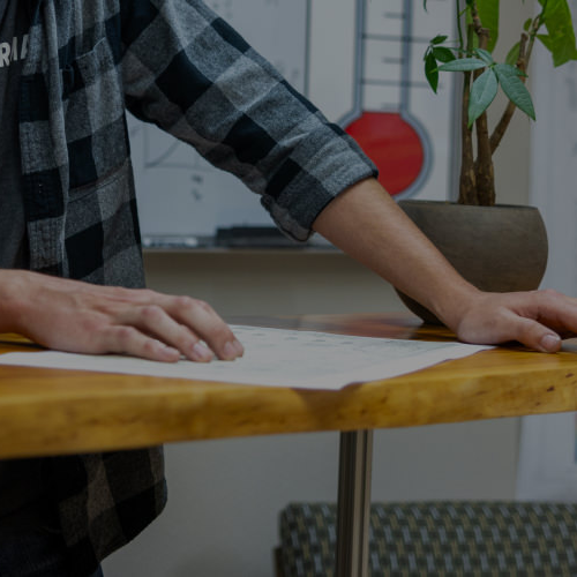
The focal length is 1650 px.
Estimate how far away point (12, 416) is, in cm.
103.3
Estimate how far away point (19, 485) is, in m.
1.73
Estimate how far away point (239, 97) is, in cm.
181.3
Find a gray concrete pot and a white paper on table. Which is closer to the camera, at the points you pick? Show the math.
Gray concrete pot: at (484, 246), depth ≈ 178.2 cm
White paper on table: at (276, 360), depth ≈ 130.8 cm
Depths: 130.8 < 178.2
Closer: white paper on table
